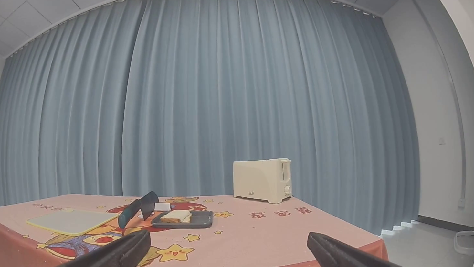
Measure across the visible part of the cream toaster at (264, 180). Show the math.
Real span ≈ 23.4 cm
Edges: (233, 180), (290, 180)
Span in pixels = 290 − 233 = 57 px
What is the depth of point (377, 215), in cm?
132.4
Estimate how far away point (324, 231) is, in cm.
30.8
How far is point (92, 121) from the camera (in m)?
1.26
